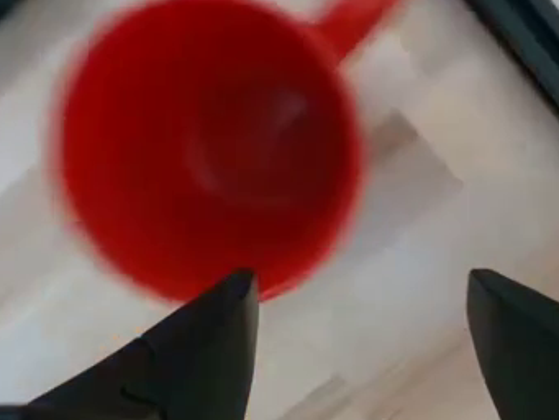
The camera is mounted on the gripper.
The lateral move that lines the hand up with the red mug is fifty-nine millimetres left.
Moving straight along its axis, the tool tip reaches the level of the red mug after one hundred fifteen millimetres.
